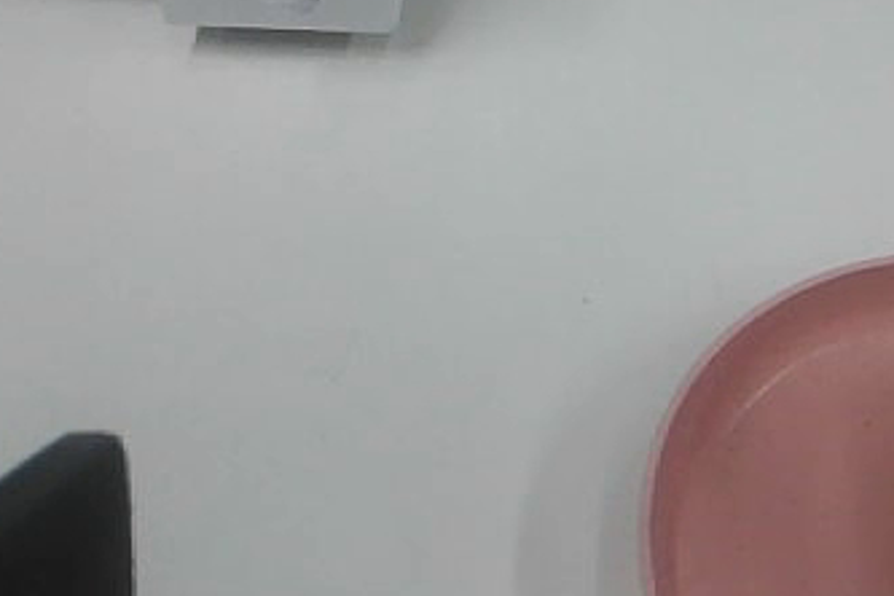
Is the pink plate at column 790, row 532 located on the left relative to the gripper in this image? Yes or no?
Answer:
No
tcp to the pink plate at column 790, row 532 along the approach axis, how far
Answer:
It's 8.6 inches.
